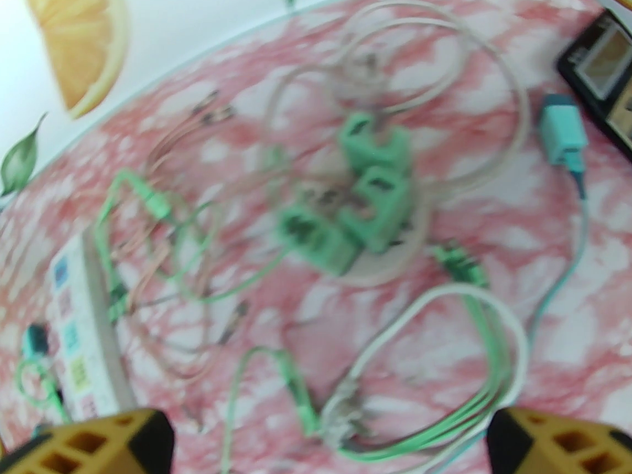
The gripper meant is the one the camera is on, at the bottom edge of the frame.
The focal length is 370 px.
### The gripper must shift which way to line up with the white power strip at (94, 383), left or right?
left

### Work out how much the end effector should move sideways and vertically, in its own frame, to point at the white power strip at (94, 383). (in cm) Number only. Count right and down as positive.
-23.8, 15.9

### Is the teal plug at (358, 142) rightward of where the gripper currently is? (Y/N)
Y

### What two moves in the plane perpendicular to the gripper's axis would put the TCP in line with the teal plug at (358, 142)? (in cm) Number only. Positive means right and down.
1.5, -5.0

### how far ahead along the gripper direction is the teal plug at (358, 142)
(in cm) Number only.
16.1

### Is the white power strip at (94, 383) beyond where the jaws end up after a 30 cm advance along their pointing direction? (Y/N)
N

